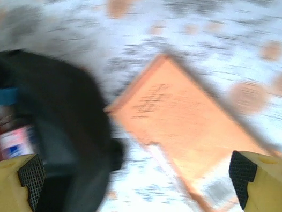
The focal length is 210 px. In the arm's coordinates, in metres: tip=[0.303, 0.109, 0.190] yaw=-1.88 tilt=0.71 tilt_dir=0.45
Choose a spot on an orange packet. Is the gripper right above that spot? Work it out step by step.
Orange packet: at (191, 121)
Where the gripper would land: (208, 121)
Error right in the image ≈ -0.018 m
Error up in the image ≈ -0.002 m
Image right, in the arm's axes = (cos(yaw), sin(yaw)) = (cos(-1.88), sin(-1.88)) = (-0.304, -0.953)
Image up, in the arm's axes = (-sin(yaw), cos(yaw)) = (0.953, -0.304)
Move = error right × image right + error up × image up = -0.018 × (-0.304, -0.953) + (-0.002) × (0.953, -0.304) = (0.004, 0.018) m
Target = tip + move = (0.303, 0.109) + (0.004, 0.018) = (0.307, 0.127) m
Length of the move = √(0.004² + 0.018²) = 0.018 m
Lined up (within 0.02 m)? 0.018 < 0.02, so yes
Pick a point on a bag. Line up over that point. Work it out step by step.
Bag: at (52, 110)
Where the gripper would land: (208, 121)
Error right in the image ≈ -0.154 m
Error up in the image ≈ 0.014 m
Image right, in the arm's axes = (cos(yaw), sin(yaw)) = (cos(-1.88), sin(-1.88)) = (-0.304, -0.953)
Image up, in the arm's axes = (-sin(yaw), cos(yaw)) = (0.953, -0.304)
Move = error right × image right + error up × image up = -0.154 × (-0.304, -0.953) + 0.014 × (0.953, -0.304) = (0.060, 0.143) m
Target = tip + move = (0.303, 0.109) + (0.060, 0.143) = (0.363, 0.252) m
Length of the move = √(0.060² + 0.143²) = 0.155 m
Lined up already (within 0.02 m)? 0.155 ≥ 0.02, so no
